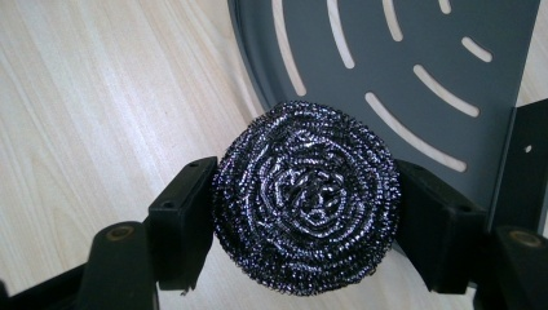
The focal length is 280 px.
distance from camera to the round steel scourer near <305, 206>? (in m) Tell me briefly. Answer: Estimated at 0.067 m.
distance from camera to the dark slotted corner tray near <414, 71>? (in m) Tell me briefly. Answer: Estimated at 0.200 m.
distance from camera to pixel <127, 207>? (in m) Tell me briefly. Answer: Estimated at 0.201 m.
